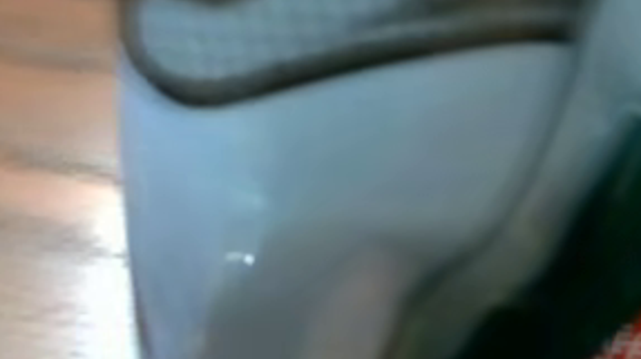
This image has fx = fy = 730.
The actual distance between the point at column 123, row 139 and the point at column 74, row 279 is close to 4.1 centimeters.
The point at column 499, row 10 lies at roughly 14.7 centimeters from the camera.
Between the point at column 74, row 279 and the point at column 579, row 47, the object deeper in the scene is the point at column 74, row 279.
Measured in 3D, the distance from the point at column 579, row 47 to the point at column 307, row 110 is 5.7 centimeters.
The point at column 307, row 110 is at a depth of 15.8 centimeters.
